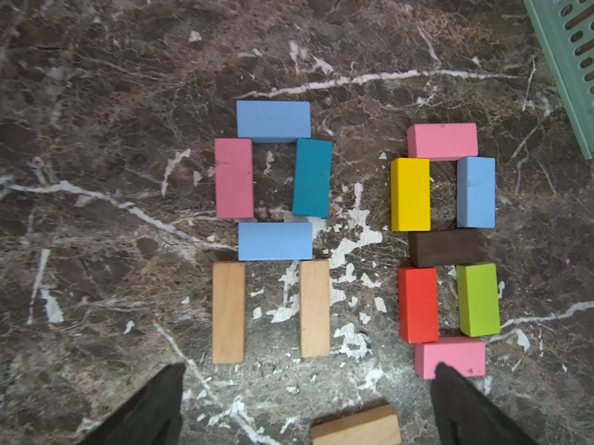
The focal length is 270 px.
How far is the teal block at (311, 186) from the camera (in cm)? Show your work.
Physical span ≈ 6.0 cm
Edges: (310, 216), (314, 140)
Apparent span = √((314 - 310)² + (216 - 140)²) = 76 px
Depth = focal length · physical span / apparent span = 270 · 6.0 / 76 = 21.3 cm
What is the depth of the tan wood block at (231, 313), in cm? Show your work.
Physical span ≈ 2.5 cm
Edges: (212, 313), (244, 313)
Apparent span = 244 - 212 = 32 px
Depth = focal length · physical span / apparent span = 270 · 2.5 / 32 = 21.1 cm
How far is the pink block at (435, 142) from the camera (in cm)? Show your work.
Physical span ≈ 6.4 cm
Edges: (408, 143), (477, 141)
Apparent span = √((477 - 408)² + (143 - 141)²) = 69 px
Depth = focal length · physical span / apparent span = 270 · 6.4 / 69 = 25.0 cm
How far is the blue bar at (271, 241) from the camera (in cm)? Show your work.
Physical span ≈ 6.0 cm
Edges: (238, 241), (312, 241)
Apparent span = 312 - 238 = 74 px
Depth = focal length · physical span / apparent span = 270 · 6.0 / 74 = 21.9 cm
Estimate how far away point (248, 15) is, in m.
0.24
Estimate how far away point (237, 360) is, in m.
0.22
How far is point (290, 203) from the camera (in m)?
0.24
